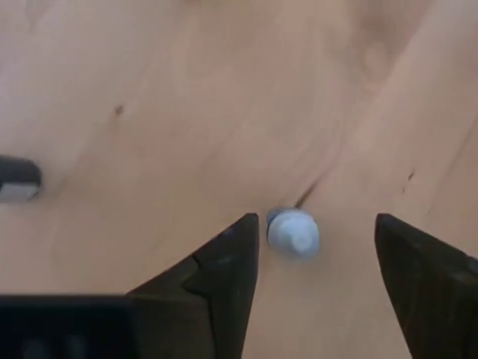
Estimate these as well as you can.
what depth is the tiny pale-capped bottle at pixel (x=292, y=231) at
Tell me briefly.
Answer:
The tiny pale-capped bottle at pixel (x=292, y=231) lies at roughly 118 mm from the camera.
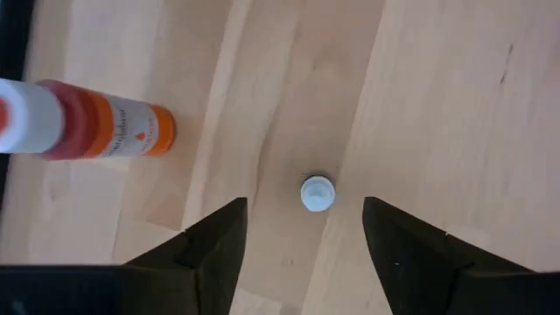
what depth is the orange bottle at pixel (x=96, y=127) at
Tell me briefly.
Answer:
The orange bottle at pixel (x=96, y=127) lies at roughly 135 mm from the camera.
